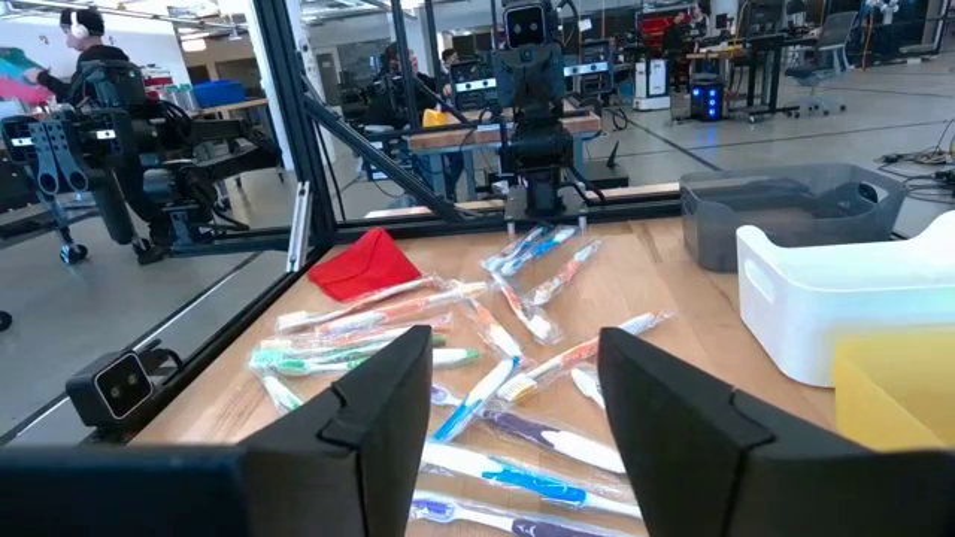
the yellow bin located at [893, 366] horizontal side vs hand = right
remaining stroke from the jaw tips to the yellow bin located at [893, 366] = 15.1 centimeters
Camera frame vertical offset sign from the gripper's centerline for the yellow bin located at [893, 366] = down
